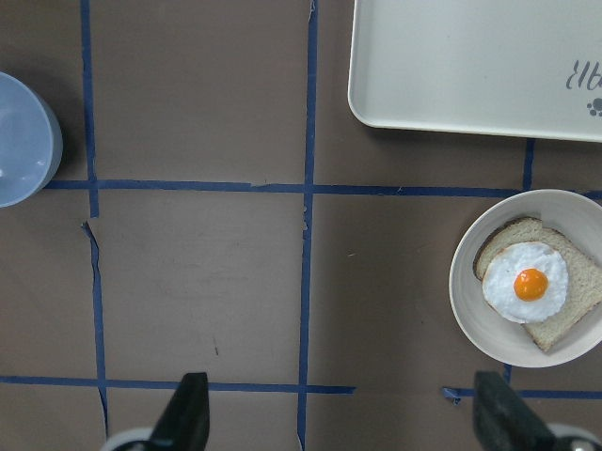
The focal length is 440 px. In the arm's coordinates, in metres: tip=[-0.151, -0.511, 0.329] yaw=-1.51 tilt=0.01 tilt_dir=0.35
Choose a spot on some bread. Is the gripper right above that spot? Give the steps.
Bread: at (584, 295)
Going straight down, the gripper lands at: (317, 247)
Gap right in the image ≈ 0.291 m
Gap up in the image ≈ -0.056 m
Image right, in the arm's axes = (cos(yaw), sin(yaw)) = (cos(-1.51), sin(-1.51)) = (0.061, -0.998)
Image up, in the arm's axes = (-sin(yaw), cos(yaw)) = (0.998, 0.061)
Move = gap right × image right + gap up × image up = 0.291 × (0.061, -0.998) + (-0.056) × (0.998, 0.061) = (-0.038, -0.294) m
New position = tip + move = (-0.151, -0.511) + (-0.038, -0.294) = (-0.189, -0.805) m
Length of the move = √((-0.038)² + (-0.294)²) = 0.296 m
Lined up (within 0.02 m)? 0.296 ≥ 0.02, so no
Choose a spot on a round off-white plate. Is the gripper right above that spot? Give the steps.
Round off-white plate: at (567, 211)
Going straight down, the gripper lands at: (317, 247)
Gap right in the image ≈ 0.272 m
Gap up in the image ≈ 0.037 m
Image right, in the arm's axes = (cos(yaw), sin(yaw)) = (cos(-1.51), sin(-1.51)) = (0.061, -0.998)
Image up, in the arm's axes = (-sin(yaw), cos(yaw)) = (0.998, 0.061)
Move = gap right × image right + gap up × image up = 0.272 × (0.061, -0.998) + 0.037 × (0.998, 0.061) = (0.054, -0.269) m
New position = tip + move = (-0.151, -0.511) + (0.054, -0.269) = (-0.097, -0.780) m
Length of the move = √(0.054² + (-0.269)²) = 0.274 m
Lined up (within 0.02 m)? 0.274 ≥ 0.02, so no
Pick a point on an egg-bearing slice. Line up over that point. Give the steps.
Egg-bearing slice: at (525, 281)
Going straight down, the gripper lands at: (317, 247)
Gap right in the image ≈ 0.220 m
Gap up in the image ≈ -0.035 m
Image right, in the arm's axes = (cos(yaw), sin(yaw)) = (cos(-1.51), sin(-1.51)) = (0.061, -0.998)
Image up, in the arm's axes = (-sin(yaw), cos(yaw)) = (0.998, 0.061)
Move = gap right × image right + gap up × image up = 0.220 × (0.061, -0.998) + (-0.035) × (0.998, 0.061) = (-0.022, -0.222) m
New position = tip + move = (-0.151, -0.511) + (-0.022, -0.222) = (-0.173, -0.733) m
Length of the move = √((-0.022)² + (-0.222)²) = 0.223 m
Lined up before the move (within 0.02 m)? 0.223 ≥ 0.02, so no
